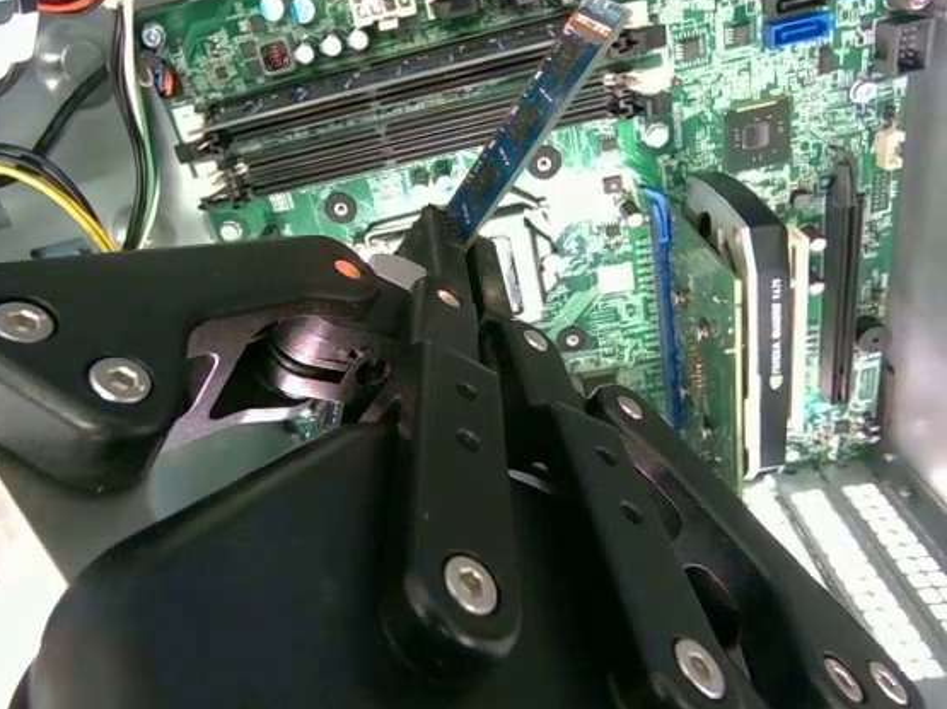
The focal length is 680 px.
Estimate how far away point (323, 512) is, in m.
0.07
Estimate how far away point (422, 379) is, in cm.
9.4
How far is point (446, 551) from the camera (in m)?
0.07
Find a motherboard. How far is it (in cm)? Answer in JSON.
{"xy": [695, 236], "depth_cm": 20.6}
